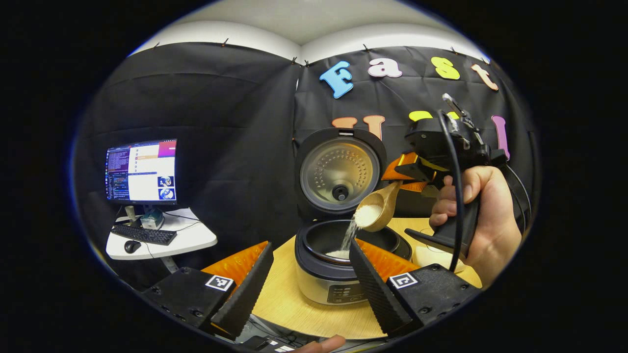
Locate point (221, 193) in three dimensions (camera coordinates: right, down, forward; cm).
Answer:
(-50.5, 10.3, 75.0)

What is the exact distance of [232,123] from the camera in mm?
741

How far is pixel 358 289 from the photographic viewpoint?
0.538 feet

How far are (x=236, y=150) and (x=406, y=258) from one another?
0.89 metres

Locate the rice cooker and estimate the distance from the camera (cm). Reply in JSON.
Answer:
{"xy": [338, 264], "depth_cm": 19.7}

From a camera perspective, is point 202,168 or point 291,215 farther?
point 291,215

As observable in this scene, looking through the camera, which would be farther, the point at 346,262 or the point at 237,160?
the point at 237,160

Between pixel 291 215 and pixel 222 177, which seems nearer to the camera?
pixel 222 177

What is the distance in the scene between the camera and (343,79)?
31.77 inches

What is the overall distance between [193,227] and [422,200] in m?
1.03

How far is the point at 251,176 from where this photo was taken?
84.3 centimetres

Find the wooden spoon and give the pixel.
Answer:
(375, 210)

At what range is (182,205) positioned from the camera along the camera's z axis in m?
0.62

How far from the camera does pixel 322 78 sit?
0.89 m

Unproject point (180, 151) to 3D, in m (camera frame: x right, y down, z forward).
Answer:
(-0.674, -0.152, 0.568)

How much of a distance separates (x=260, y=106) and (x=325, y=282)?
99.6 cm

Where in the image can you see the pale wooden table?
(284,303)

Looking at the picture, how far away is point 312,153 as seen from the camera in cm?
31.5

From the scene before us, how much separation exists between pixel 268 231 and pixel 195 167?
2.040ft

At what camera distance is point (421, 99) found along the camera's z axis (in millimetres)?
556
